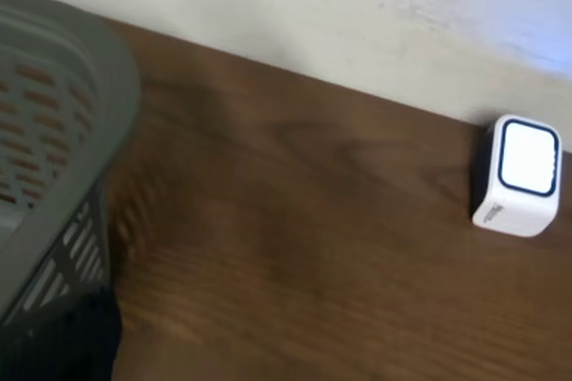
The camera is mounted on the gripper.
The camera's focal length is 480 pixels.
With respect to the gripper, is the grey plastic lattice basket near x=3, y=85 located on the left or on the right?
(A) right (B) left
B

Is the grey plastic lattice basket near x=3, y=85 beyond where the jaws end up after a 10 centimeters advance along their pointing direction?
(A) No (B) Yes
B

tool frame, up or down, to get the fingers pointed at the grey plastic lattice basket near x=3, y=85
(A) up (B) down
B

